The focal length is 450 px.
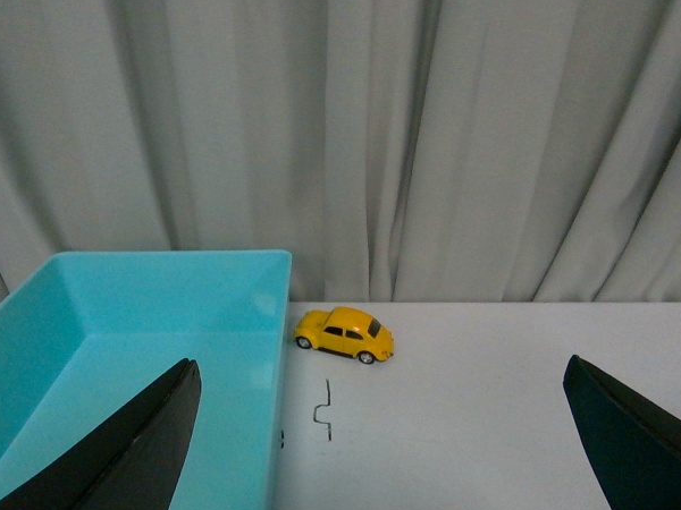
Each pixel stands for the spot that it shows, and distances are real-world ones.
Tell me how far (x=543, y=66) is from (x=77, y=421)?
52.2 centimetres

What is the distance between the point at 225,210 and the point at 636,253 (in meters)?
0.468

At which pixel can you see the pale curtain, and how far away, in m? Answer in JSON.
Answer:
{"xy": [426, 137], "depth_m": 0.436}

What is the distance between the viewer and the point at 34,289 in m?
0.409

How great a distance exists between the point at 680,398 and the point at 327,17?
48.4 cm

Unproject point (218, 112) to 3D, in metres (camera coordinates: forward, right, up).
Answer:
(0.422, -0.114, 0.132)

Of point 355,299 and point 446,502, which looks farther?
point 355,299

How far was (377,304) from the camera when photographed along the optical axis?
21.81 inches

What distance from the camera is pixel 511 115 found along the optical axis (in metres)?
0.427

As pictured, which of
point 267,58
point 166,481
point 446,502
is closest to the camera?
point 166,481

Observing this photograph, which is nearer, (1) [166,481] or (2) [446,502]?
(1) [166,481]

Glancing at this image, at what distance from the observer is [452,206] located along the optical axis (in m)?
0.480

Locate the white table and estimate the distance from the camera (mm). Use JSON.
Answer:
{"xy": [494, 419], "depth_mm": 411}

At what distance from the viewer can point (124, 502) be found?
0.229 feet

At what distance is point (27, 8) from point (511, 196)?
0.474 metres

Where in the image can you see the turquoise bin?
[269,364]

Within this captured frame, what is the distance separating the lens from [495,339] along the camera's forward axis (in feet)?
1.650

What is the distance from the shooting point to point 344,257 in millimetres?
517

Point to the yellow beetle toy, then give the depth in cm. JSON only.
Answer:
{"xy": [345, 337], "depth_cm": 45.9}

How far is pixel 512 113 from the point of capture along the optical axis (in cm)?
42.6

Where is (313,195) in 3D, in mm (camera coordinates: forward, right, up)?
(492, -29, 64)
